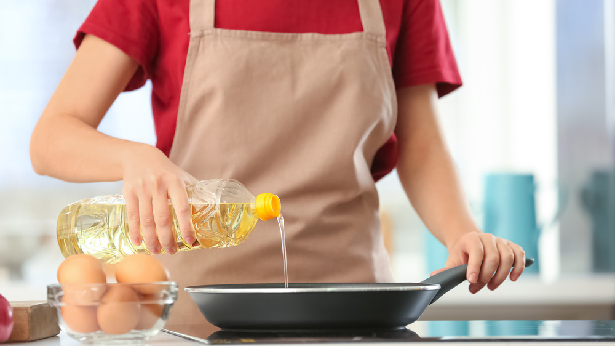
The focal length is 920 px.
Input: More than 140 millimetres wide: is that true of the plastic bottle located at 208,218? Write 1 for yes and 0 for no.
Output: 0
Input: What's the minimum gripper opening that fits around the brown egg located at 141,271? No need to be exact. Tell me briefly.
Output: In reality, the brown egg located at 141,271 is 36 millimetres wide.
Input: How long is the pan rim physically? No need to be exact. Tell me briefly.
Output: The object referred to as the pan rim is roughly 247 millimetres long.
